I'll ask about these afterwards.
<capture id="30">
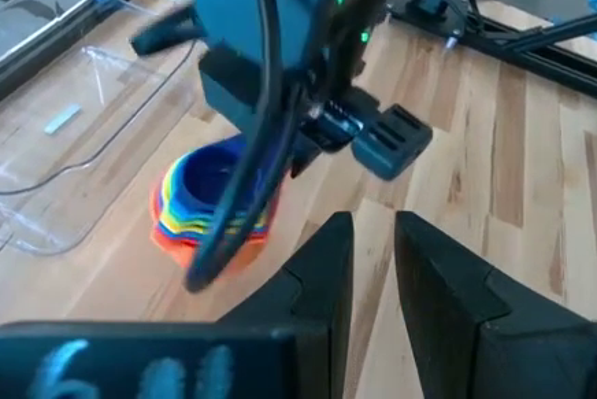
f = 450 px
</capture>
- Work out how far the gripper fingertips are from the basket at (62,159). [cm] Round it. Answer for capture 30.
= 39
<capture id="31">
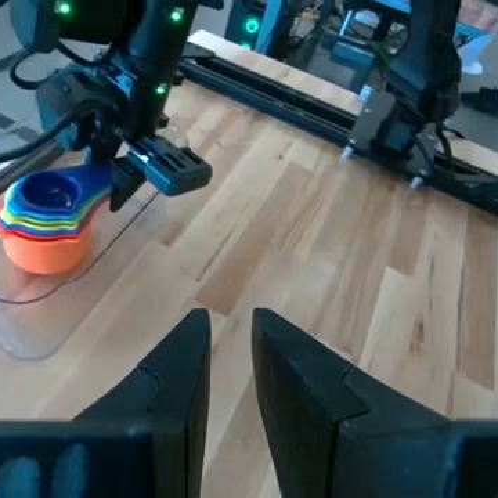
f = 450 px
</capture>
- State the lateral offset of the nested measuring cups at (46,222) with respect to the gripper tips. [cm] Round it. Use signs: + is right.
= -14
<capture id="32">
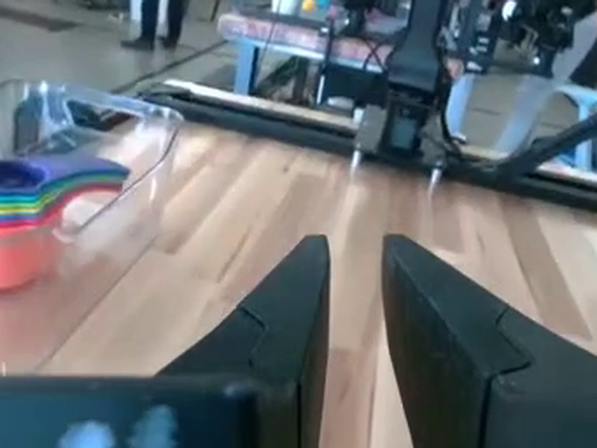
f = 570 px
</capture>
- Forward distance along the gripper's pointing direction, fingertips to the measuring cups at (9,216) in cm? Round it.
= 24
